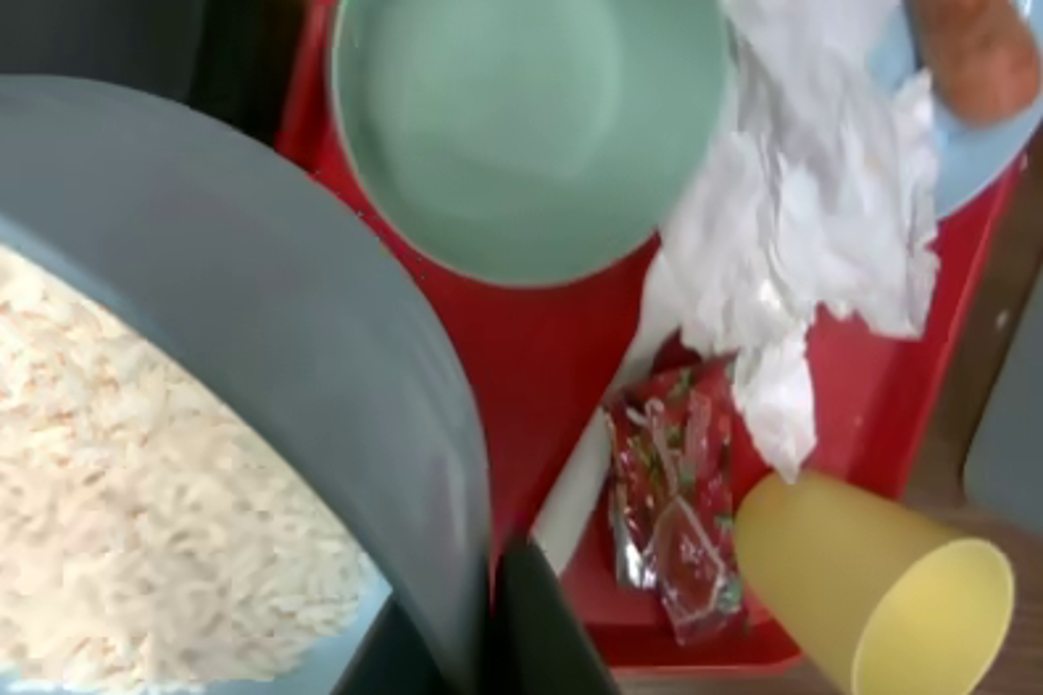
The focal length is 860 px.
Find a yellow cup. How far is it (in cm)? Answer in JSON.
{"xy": [886, 588], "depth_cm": 28.7}
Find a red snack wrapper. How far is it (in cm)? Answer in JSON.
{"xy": [675, 422], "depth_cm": 32.5}
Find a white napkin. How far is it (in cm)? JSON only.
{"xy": [796, 230], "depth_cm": 28.6}
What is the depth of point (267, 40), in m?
0.248
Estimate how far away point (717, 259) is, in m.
0.308
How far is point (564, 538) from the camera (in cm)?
32.4
